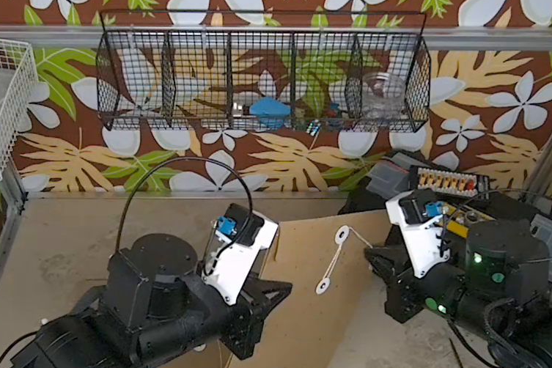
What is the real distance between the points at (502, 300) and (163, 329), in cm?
31.5
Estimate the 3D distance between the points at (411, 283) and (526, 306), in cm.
12.5
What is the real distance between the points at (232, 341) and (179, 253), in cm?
13.1
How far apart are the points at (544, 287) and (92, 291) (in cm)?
41.7
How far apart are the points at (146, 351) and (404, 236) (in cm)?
30.3
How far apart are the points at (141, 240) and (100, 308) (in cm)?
7.1
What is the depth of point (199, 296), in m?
0.44
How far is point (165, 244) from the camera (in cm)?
46.3
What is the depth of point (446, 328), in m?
1.02
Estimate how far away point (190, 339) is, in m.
0.50
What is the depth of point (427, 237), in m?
0.59
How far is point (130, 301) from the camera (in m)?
0.43
